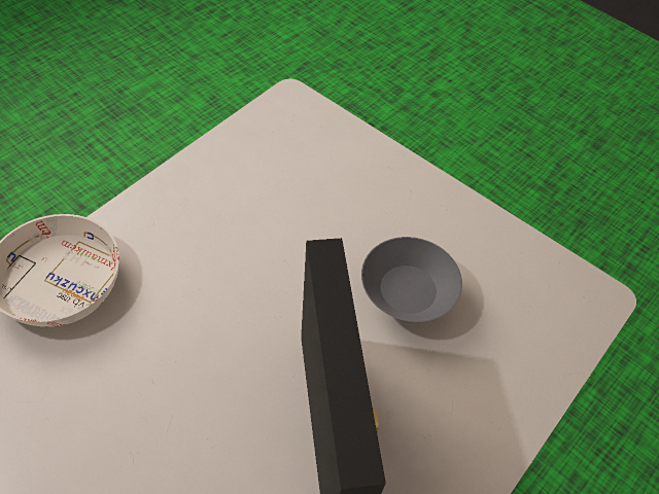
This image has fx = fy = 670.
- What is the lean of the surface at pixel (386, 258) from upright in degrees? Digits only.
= 46
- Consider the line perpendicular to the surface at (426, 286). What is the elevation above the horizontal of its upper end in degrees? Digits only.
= 90
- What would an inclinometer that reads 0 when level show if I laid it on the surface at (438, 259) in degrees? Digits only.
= 46
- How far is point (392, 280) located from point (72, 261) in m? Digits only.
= 0.288
